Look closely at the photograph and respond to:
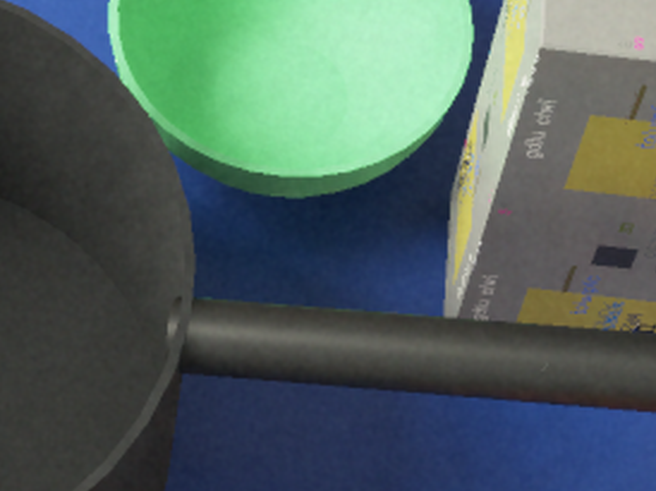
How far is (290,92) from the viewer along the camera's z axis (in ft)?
2.678

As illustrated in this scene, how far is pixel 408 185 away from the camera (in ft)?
2.646

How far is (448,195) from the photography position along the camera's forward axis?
2.645 ft

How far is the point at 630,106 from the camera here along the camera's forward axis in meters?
0.624

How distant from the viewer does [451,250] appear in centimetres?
78.1

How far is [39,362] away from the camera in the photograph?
0.755 metres

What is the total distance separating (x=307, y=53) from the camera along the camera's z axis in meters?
0.825

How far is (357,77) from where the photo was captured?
2.693ft
